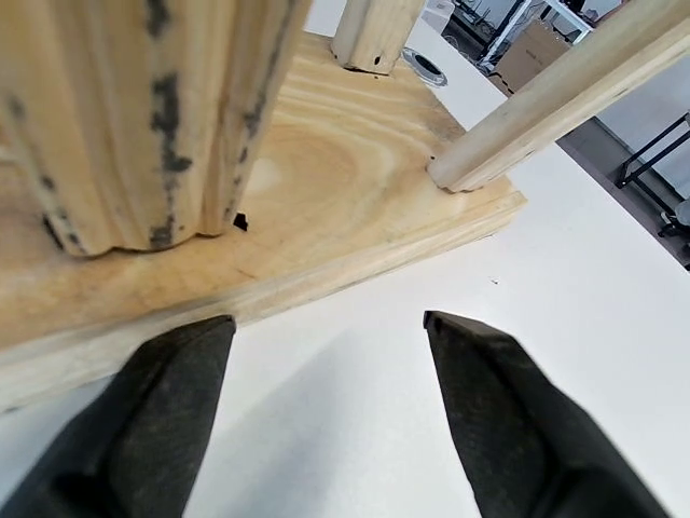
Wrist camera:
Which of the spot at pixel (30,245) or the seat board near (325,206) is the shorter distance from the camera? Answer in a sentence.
The nearer to the camera, of the spot at pixel (30,245) and the seat board near (325,206), is the spot at pixel (30,245).
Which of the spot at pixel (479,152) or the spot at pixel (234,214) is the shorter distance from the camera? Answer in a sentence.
The nearer to the camera, of the spot at pixel (479,152) and the spot at pixel (234,214), is the spot at pixel (234,214).
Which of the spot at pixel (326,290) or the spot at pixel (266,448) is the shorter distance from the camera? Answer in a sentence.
The nearer to the camera, of the spot at pixel (326,290) and the spot at pixel (266,448), is the spot at pixel (266,448).
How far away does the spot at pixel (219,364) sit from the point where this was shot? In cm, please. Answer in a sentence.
Along the camera's viewing axis, the spot at pixel (219,364) is 8.5 cm out.
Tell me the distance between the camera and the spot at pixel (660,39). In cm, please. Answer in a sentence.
The distance from the camera to the spot at pixel (660,39) comes out to 9.7 cm.
